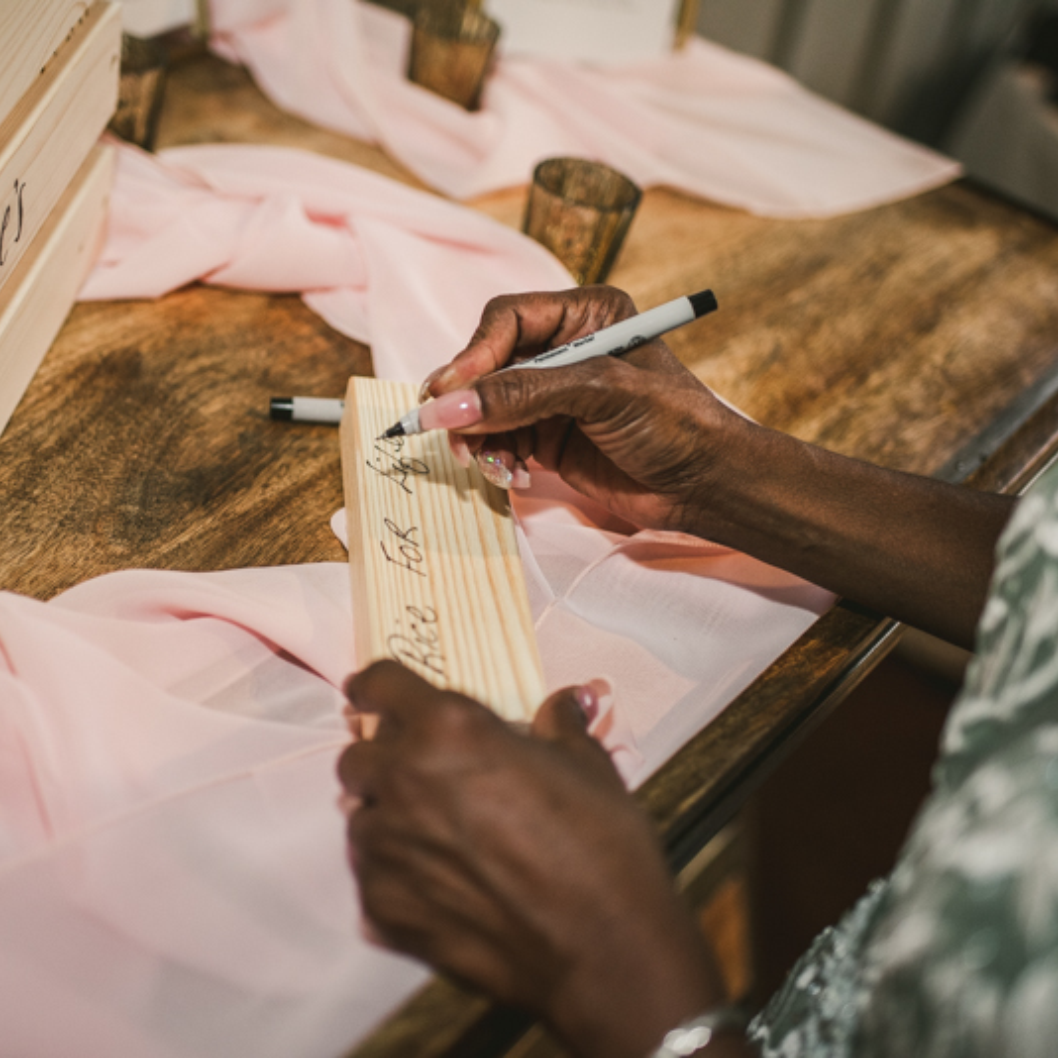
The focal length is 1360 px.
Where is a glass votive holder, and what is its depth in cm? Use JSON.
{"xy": [581, 214], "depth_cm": 68.1}
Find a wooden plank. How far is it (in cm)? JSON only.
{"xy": [432, 557], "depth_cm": 49.9}
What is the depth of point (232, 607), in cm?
47.4
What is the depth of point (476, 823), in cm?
38.9
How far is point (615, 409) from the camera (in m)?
0.506
